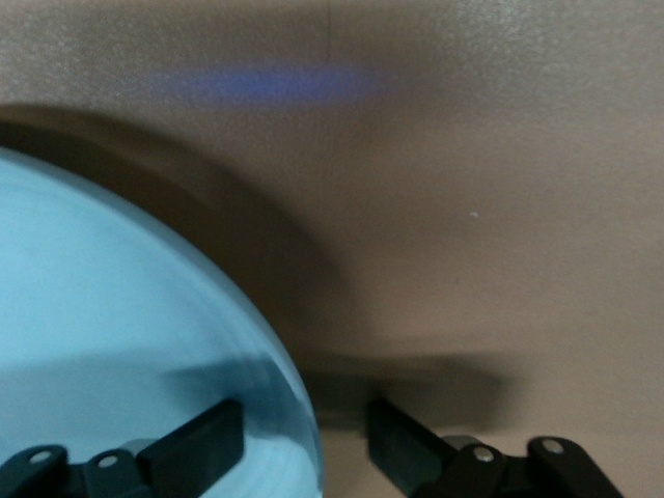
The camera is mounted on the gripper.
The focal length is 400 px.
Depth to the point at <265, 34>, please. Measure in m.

0.093 metres

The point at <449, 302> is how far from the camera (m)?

0.120 metres

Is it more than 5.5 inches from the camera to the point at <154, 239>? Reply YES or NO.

NO

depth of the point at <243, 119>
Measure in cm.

10.1 centimetres

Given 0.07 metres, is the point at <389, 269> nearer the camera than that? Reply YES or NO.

NO

